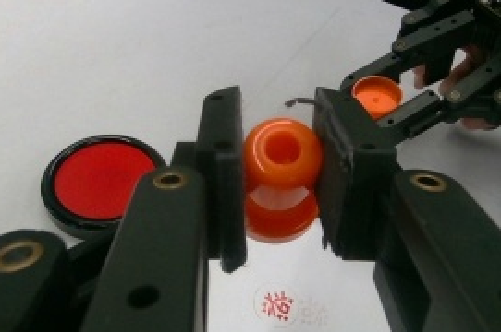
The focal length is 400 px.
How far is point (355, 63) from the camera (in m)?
0.375
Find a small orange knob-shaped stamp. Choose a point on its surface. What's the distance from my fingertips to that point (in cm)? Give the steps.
Where the fingertips would meet: pixel (267, 143), depth ≈ 10.8 cm
Small orange knob-shaped stamp: pixel (283, 152), depth ≈ 10.1 cm
Forward = object depth - fingertip depth = 10.1 - 10.8 = -0.7 cm
Right of the fingertips ≈ 0.4 cm
Down from the fingertips ≈ 0.2 cm
Total distance = sqrt(forward^2 + right^2 + down^2) = sqrt((-0.7)^2 + 0.4^2 + 0.2^2) = 0.8 cm
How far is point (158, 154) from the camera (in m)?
0.243
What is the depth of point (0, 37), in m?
0.312
